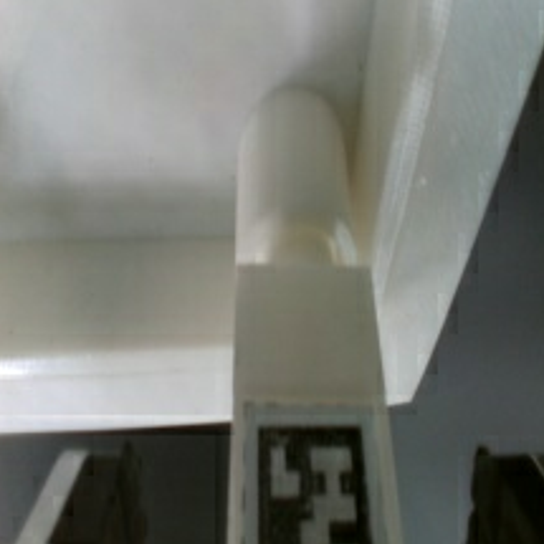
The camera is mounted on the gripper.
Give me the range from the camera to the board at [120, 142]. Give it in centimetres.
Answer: approx. 11.6 centimetres
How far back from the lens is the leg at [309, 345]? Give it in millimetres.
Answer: approx. 82 millimetres
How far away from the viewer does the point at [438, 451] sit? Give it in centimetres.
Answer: approx. 22.7 centimetres
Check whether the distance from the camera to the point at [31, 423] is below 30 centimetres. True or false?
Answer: true
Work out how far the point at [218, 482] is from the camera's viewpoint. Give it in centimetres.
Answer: approx. 23.3 centimetres
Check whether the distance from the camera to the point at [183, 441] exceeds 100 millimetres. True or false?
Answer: true
